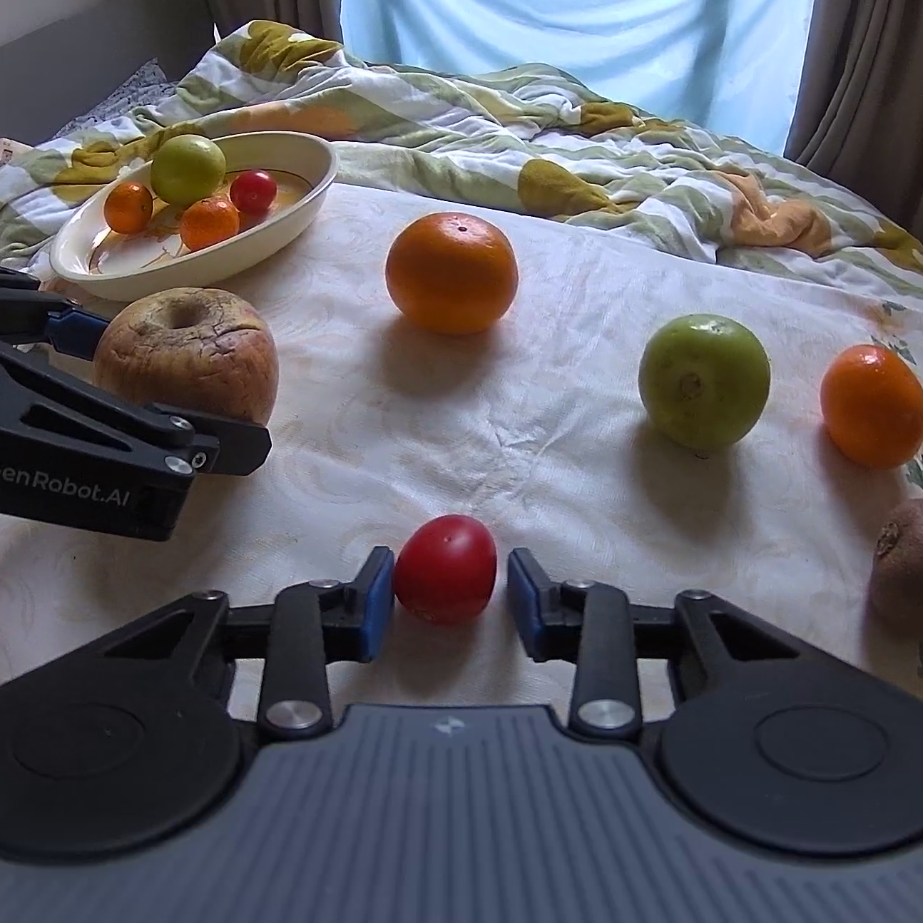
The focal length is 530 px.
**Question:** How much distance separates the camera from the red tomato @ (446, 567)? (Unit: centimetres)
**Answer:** about 12.7 cm

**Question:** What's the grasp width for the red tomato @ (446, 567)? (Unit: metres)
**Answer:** about 0.025 m

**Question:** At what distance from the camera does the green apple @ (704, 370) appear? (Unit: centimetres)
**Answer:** about 16.8 cm

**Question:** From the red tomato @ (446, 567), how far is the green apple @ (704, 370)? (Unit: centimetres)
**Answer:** about 11.3 cm

